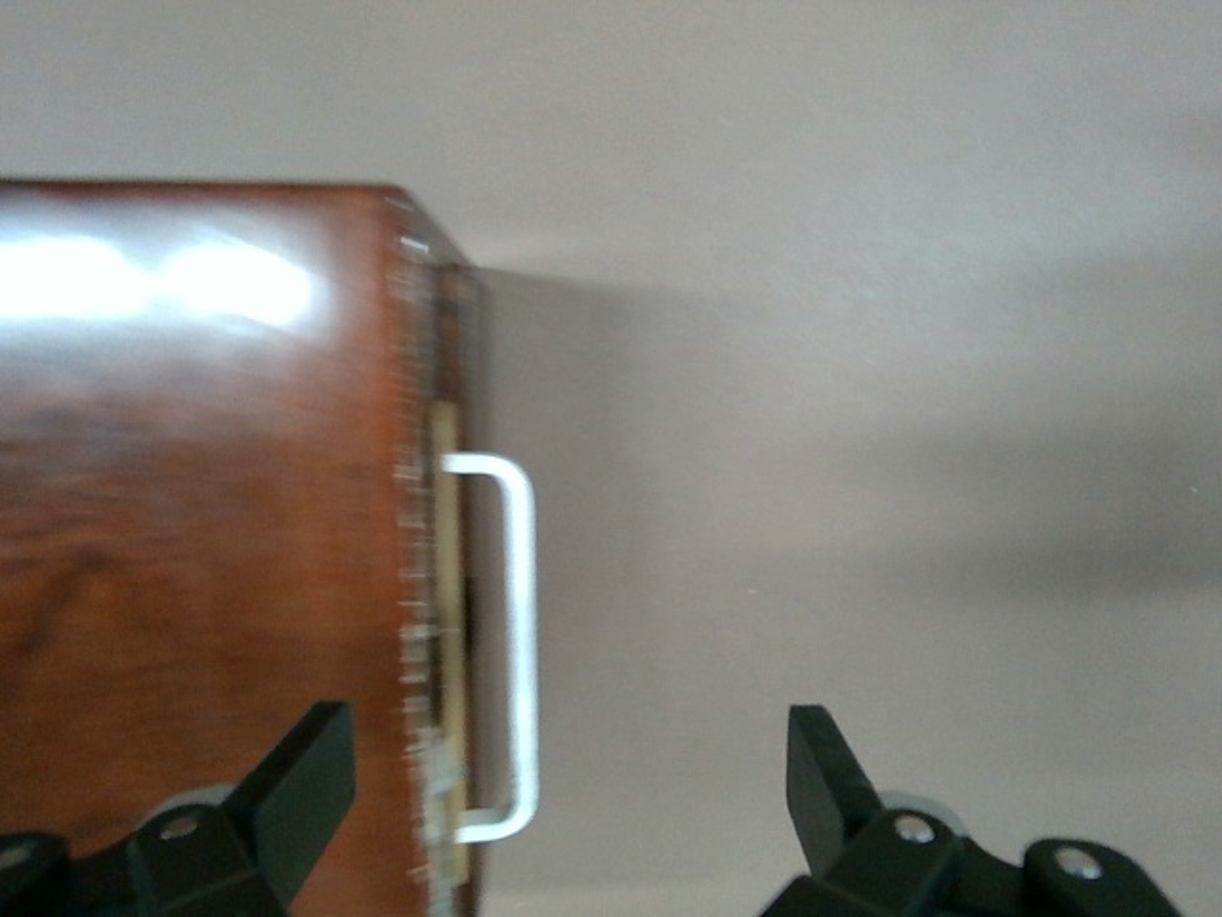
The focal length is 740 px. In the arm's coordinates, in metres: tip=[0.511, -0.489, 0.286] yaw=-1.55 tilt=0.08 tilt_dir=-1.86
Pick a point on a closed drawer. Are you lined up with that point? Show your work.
Closed drawer: at (443, 633)
Going straight down, the gripper lands at: (563, 514)
Error right in the picture ≈ -0.047 m
Error up in the picture ≈ -0.015 m
Picture right, in the arm's axes = (cos(yaw), sin(yaw)) = (cos(-1.55), sin(-1.55)) = (0.021, -1.000)
Picture up, in the arm's axes = (-sin(yaw), cos(yaw)) = (1.000, 0.021)
Move = error right × picture right + error up × picture up = -0.047 × (0.021, -1.000) + (-0.015) × (1.000, 0.021) = (-0.016, 0.047) m
Goal = tip + move = (0.511, -0.489) + (-0.016, 0.047) = (0.495, -0.442) m
Distance to move = √((-0.016)² + 0.047²) = 0.050 m
Lined up (within 0.02 m)? 0.050 ≥ 0.02, so no
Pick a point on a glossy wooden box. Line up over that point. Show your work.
Glossy wooden box: at (193, 478)
Going straight down, the gripper lands at: (563, 514)
Error right in the picture ≈ -0.115 m
Error up in the picture ≈ 0.053 m
Picture right, in the arm's axes = (cos(yaw), sin(yaw)) = (cos(-1.55), sin(-1.55)) = (0.021, -1.000)
Picture up, in the arm's axes = (-sin(yaw), cos(yaw)) = (1.000, 0.021)
Move = error right × picture right + error up × picture up = -0.115 × (0.021, -1.000) + 0.053 × (1.000, 0.021) = (0.051, 0.116) m
Goal = tip + move = (0.511, -0.489) + (0.051, 0.116) = (0.562, -0.373) m
Distance to move = √(0.051² + 0.116²) = 0.127 m
Already lined up (within 0.02 m)? 0.127 ≥ 0.02, so no
